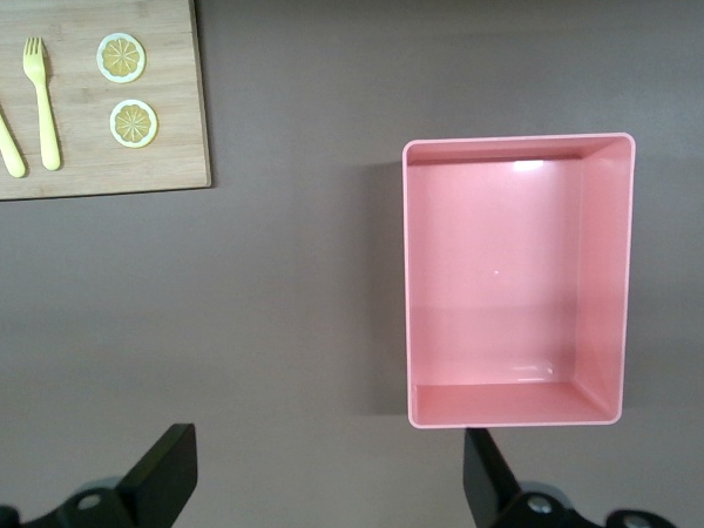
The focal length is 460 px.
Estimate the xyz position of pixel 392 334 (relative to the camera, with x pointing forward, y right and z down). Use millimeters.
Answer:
(605, 54, 95)

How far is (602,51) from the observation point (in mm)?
541

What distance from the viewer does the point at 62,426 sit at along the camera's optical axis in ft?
2.142

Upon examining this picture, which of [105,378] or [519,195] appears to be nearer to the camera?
[519,195]

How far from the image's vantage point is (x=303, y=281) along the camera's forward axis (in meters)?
0.603

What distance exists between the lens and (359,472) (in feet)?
2.080

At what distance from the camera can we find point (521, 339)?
59.5 centimetres

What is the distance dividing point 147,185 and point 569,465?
0.682m

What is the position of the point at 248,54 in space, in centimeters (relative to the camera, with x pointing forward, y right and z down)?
(56.9, -12.9, -26.1)

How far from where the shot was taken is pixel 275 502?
0.648m

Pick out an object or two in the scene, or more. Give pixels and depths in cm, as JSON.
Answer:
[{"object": "bin", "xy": [518, 282], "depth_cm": 58.6}]

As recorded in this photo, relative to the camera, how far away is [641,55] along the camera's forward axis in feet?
1.768

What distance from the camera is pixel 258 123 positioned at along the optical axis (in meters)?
0.580

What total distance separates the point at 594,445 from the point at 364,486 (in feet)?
1.062

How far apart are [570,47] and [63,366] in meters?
0.790

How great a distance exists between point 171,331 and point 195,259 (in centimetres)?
10.6

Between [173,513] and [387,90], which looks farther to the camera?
[387,90]

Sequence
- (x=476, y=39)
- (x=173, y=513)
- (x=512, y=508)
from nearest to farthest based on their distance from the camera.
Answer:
(x=512, y=508)
(x=173, y=513)
(x=476, y=39)
